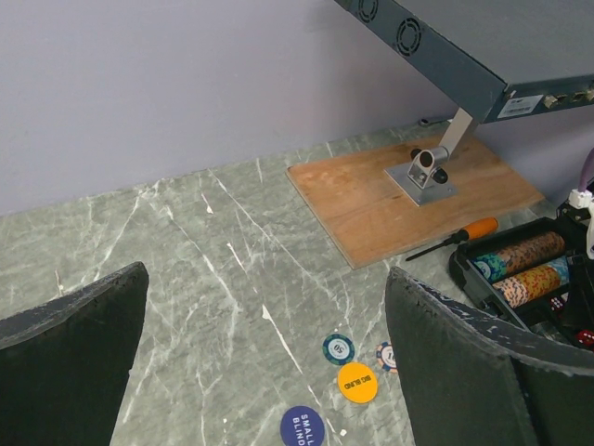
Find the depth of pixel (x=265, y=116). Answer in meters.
0.661 meters from the camera.
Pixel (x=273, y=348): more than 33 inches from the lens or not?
no
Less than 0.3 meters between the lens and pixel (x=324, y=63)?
no
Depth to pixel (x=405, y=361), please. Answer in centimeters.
Roughly 12.4 centimeters.
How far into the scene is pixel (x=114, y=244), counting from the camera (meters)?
The depth is 0.541 meters.
